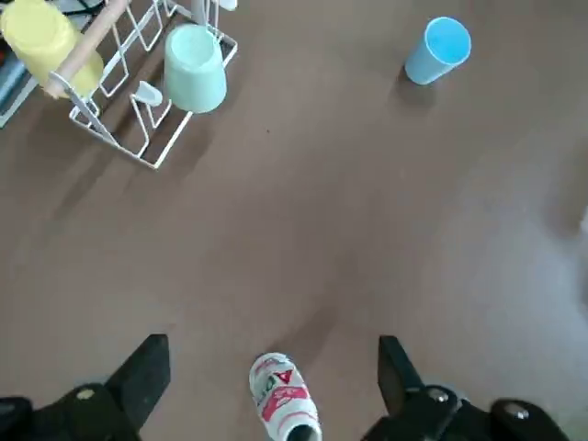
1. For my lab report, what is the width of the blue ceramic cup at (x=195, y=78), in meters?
roughly 0.062 meters
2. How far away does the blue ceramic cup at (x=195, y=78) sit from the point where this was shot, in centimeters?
roughly 38.0 centimeters
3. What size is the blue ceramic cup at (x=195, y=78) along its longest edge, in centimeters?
roughly 9.8 centimeters
